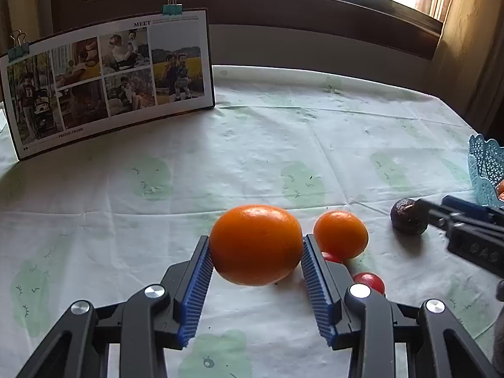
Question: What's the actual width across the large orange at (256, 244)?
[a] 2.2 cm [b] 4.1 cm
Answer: b

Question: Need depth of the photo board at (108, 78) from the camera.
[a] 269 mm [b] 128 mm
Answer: a

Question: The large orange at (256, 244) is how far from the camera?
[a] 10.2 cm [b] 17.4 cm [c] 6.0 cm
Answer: a

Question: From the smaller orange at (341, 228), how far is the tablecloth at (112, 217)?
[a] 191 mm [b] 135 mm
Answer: a

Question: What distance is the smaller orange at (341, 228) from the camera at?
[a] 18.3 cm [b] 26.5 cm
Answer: a

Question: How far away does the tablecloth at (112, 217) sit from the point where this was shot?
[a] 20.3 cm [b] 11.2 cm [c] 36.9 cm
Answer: a

